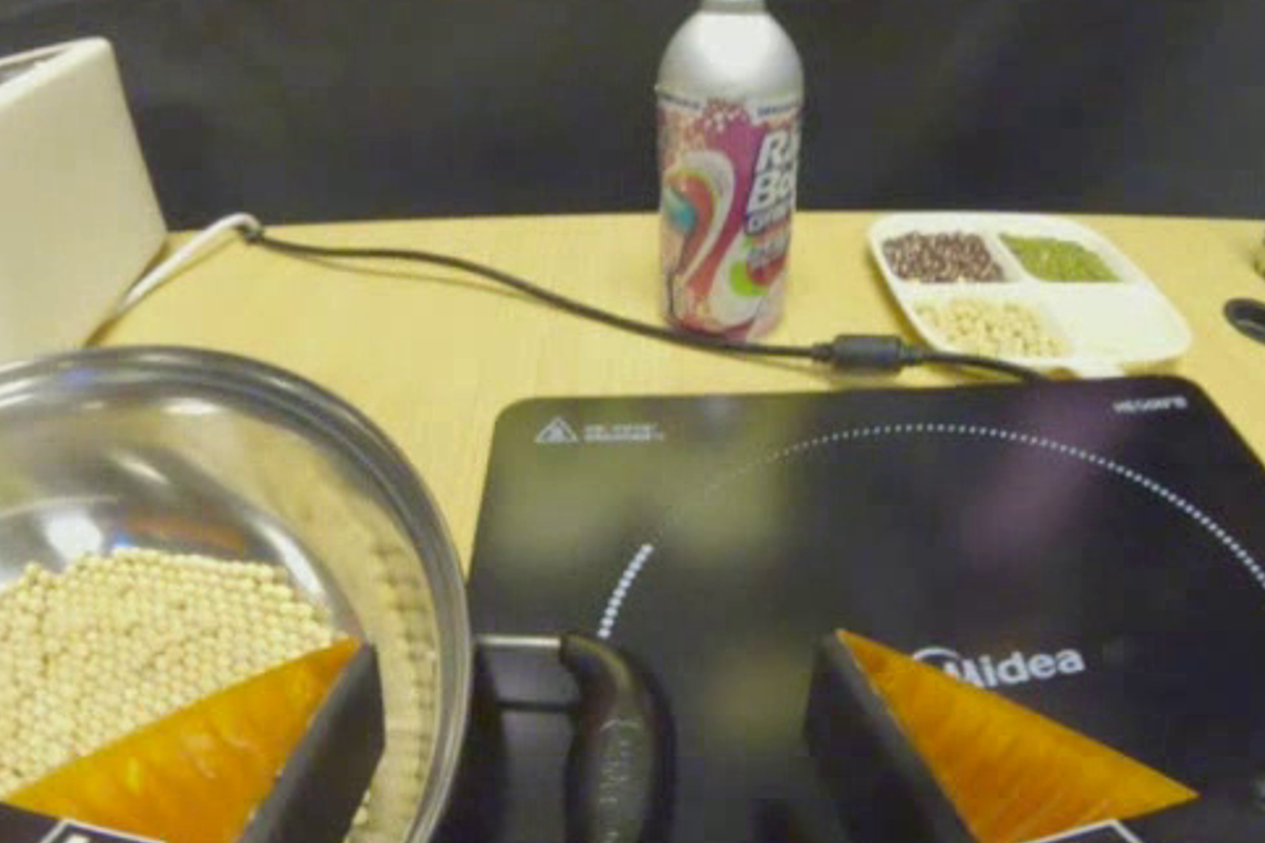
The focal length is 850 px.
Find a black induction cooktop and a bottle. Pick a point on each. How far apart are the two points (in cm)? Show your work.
Black induction cooktop: pixel (1001, 553), depth ≈ 21.6 cm
Bottle: pixel (729, 147), depth ≈ 35.1 cm
Offset across the image ≈ 17.2 cm
Depth offset = 35.1 − 21.6 = 13.5 cm
Total distance = √(offset across the image² + depth offset²) = √(17.2² + 13.5²) = 21.9 cm
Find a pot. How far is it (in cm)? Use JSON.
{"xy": [82, 477], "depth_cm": 26.0}
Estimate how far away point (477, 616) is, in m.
0.214
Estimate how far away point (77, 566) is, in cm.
24.6
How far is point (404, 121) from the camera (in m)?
0.627
